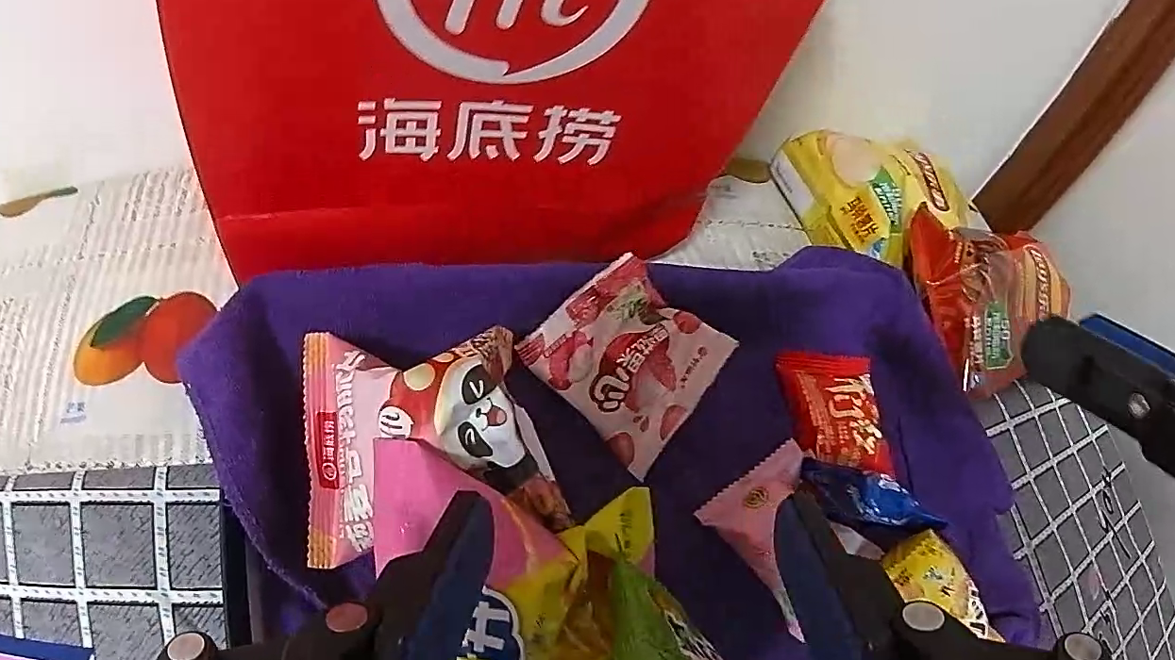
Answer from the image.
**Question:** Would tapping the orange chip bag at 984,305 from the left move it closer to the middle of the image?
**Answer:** no

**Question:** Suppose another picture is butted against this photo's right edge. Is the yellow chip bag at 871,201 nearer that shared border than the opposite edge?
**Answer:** yes

